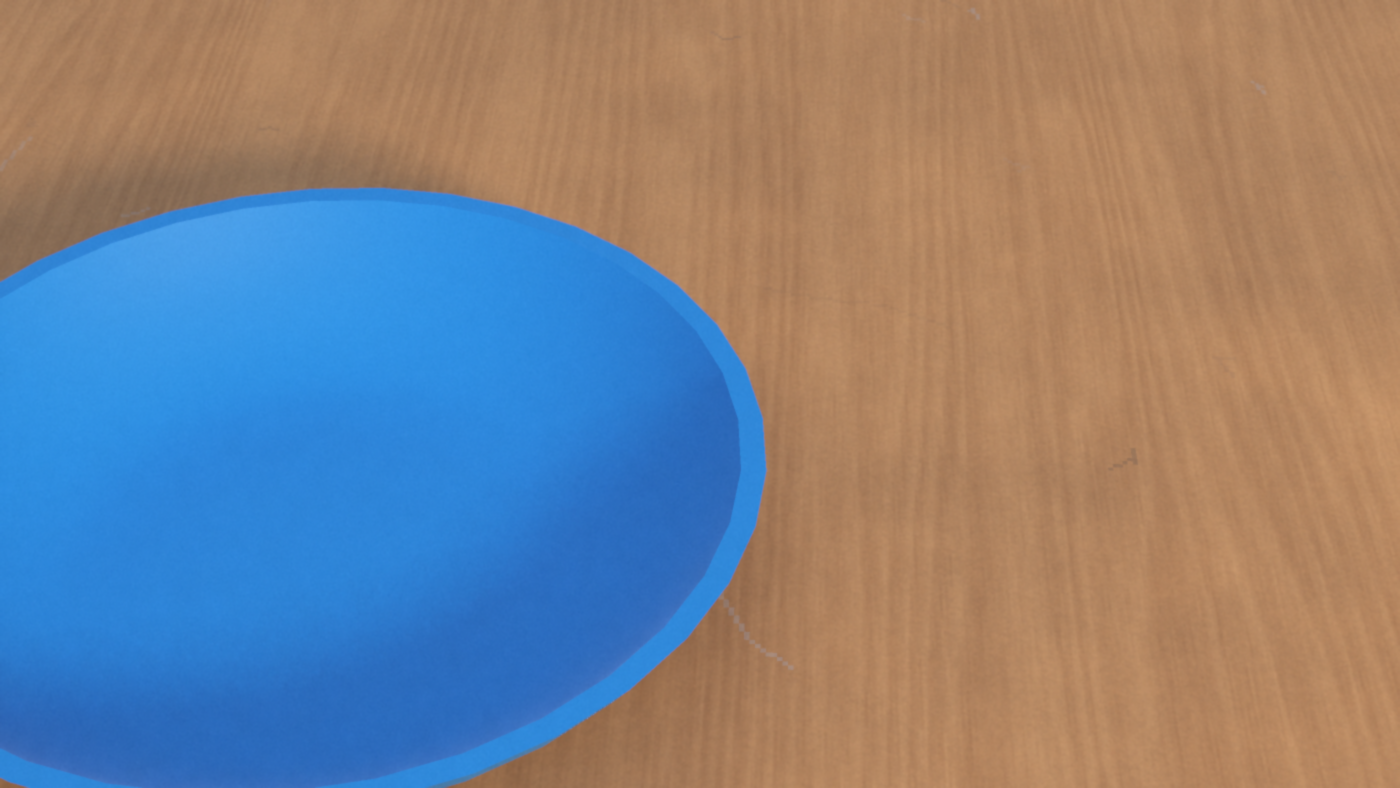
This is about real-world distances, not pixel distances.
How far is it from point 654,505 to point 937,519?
38mm

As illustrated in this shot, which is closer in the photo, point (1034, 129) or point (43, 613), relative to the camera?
point (43, 613)

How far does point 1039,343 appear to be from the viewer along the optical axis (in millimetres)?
312

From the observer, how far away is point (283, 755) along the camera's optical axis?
24.7 centimetres

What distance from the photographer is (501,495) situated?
0.282 metres

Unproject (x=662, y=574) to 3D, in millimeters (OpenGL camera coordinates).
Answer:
(-4, -21, -260)

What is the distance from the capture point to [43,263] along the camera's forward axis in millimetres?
292

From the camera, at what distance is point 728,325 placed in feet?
1.036

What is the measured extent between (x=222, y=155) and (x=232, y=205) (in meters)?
0.050

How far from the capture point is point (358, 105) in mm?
361

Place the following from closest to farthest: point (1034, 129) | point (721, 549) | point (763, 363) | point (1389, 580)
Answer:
1. point (721, 549)
2. point (1389, 580)
3. point (763, 363)
4. point (1034, 129)

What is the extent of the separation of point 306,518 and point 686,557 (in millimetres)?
52

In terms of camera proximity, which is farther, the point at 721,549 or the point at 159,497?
the point at 159,497

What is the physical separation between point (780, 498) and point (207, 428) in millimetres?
76

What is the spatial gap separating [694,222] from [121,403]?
9.2 cm

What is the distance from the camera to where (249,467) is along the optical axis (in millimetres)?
286

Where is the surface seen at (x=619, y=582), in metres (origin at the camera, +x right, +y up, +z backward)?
(-0.010, -0.023, -0.265)

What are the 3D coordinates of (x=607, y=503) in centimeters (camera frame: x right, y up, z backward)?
(-1.2, -1.4, -27.8)

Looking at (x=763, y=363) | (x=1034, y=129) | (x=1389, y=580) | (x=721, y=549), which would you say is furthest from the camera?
(x=1034, y=129)

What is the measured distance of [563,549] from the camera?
27.4 cm

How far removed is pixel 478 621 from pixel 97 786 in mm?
55

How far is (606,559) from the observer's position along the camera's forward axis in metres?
0.270
